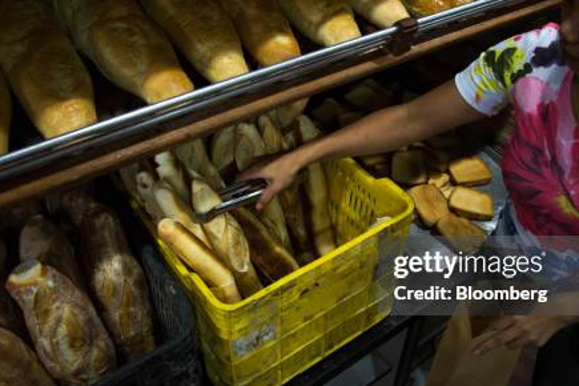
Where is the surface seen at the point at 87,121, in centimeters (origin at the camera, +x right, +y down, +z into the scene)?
(-33, -12, 92)

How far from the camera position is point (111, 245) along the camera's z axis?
1182mm

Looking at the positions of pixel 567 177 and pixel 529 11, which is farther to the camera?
pixel 529 11

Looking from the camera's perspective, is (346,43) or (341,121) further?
(341,121)

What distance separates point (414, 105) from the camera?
127 cm

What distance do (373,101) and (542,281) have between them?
0.85 metres

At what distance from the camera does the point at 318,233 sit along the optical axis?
1.47 meters

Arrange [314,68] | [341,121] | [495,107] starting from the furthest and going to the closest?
[341,121]
[495,107]
[314,68]

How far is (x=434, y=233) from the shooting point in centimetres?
169

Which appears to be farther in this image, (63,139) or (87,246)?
(87,246)

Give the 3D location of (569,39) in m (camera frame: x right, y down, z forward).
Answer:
(0.45, -0.25, 0.89)

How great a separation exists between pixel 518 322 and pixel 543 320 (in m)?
0.06

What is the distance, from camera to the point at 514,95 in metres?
1.13

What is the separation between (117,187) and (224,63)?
46 centimetres

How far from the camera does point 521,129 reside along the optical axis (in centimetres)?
114

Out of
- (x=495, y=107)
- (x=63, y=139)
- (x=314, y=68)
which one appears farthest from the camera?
(x=495, y=107)

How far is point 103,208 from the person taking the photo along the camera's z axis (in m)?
1.22

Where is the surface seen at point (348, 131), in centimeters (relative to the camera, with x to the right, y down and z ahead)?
(13, -14, 127)

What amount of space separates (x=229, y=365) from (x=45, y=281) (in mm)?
400

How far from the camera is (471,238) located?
5.40 feet

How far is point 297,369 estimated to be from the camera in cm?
134

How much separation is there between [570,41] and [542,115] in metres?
0.22

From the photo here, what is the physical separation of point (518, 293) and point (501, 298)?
6 centimetres
